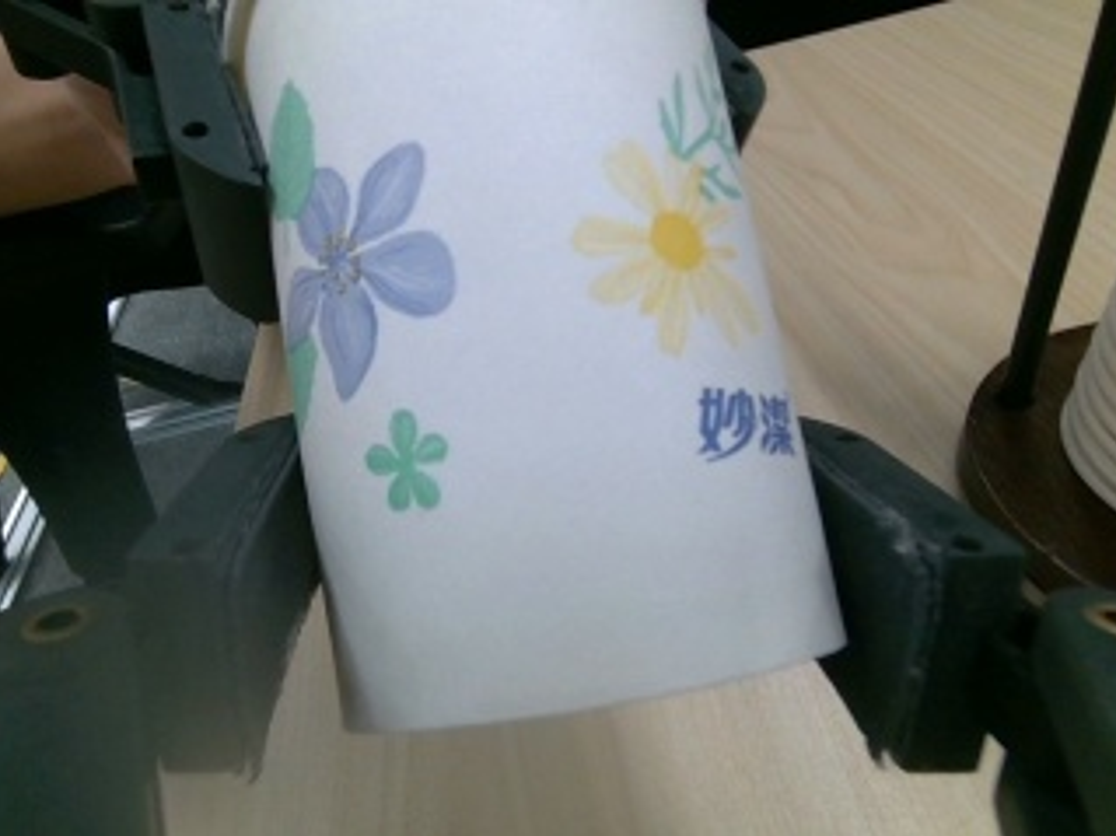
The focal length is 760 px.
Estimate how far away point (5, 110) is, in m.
0.290
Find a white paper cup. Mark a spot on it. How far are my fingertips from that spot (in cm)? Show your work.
Where the fingertips would meet: pixel (534, 463), depth ≈ 11.2 cm
White paper cup: pixel (561, 480), depth ≈ 6.1 cm
Ahead = object depth - fingertip depth = 6.1 - 11.2 = -5.1 cm
Right of the fingertips ≈ -0.2 cm
Down from the fingertips ≈ -0.2 cm
Total distance = √(ahead² + right² + down²) = √((-5.1)² + (-0.2)² + (-0.2)²) = 5.1 cm
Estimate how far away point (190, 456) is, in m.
1.316
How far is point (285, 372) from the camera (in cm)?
29.0
